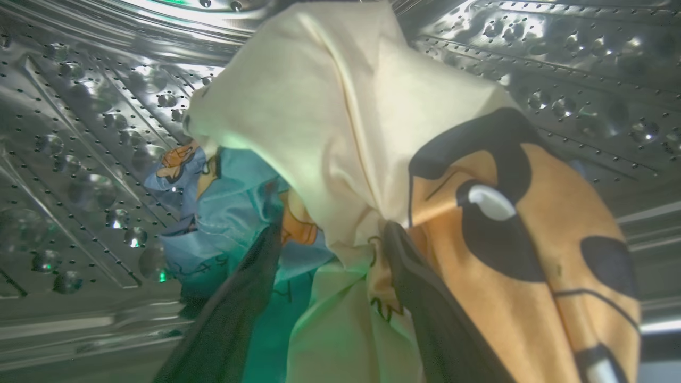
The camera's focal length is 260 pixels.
1. closer to camera: the spot at pixel column 231, row 237 or the spot at pixel column 143, row 307?
(a) the spot at pixel column 143, row 307
(b) the spot at pixel column 231, row 237
(b)
2. From the camera, how far is the spot at pixel column 439, row 246?
(a) 9.9 centimeters
(b) 17.1 centimeters
(c) 29.3 centimeters
(a)
3. How far does the camera sit from the spot at pixel column 482, row 257?
(a) 22.8 centimeters
(b) 9.0 centimeters
(c) 14.4 centimeters
(b)
